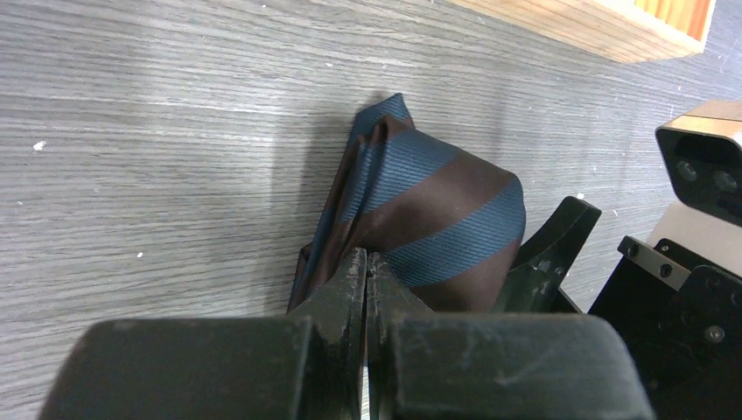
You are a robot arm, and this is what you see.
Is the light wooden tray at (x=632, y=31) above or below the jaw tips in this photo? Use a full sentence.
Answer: The light wooden tray at (x=632, y=31) appears above the jaw tips in the photo.
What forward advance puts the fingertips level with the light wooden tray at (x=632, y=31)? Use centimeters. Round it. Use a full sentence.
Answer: Looking down the gripper's axis, the fingertips are behind the light wooden tray at (x=632, y=31) by 13cm.
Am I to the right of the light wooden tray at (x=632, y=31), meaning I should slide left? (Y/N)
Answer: N
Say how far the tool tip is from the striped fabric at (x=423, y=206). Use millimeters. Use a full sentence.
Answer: Distance from the claw tips to the striped fabric at (x=423, y=206) is estimated at 32mm.
